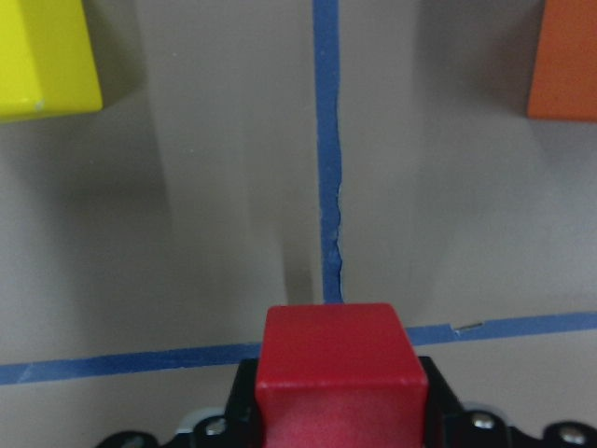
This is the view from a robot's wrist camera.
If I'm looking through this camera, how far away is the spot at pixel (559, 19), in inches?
6.7 in
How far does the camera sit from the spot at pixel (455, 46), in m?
0.179 m
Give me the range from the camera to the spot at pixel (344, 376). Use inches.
4.9 in
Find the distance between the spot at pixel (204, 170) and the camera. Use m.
0.185 m
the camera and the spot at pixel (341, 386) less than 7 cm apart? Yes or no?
No
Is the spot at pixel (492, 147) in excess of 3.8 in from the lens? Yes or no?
Yes
